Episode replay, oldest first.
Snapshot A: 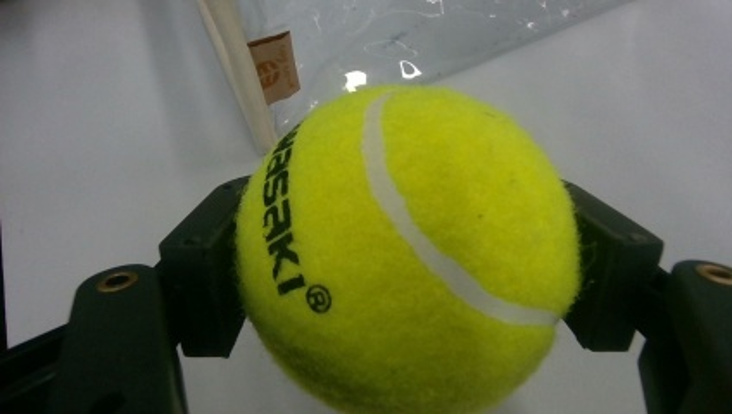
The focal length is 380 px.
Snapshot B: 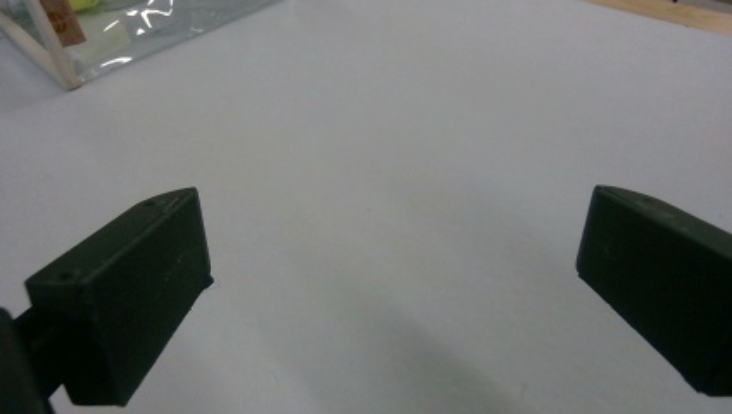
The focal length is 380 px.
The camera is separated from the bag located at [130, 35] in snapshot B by 32.8 cm.
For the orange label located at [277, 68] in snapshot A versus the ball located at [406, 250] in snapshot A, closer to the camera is the ball.
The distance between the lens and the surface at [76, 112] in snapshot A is 21.1 cm.
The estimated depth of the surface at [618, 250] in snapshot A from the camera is 7.2 cm.
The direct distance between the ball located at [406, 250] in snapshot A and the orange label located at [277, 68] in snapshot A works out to 11.8 cm.
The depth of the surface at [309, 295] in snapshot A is 6.0 cm.
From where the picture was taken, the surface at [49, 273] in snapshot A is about 17.5 cm away.
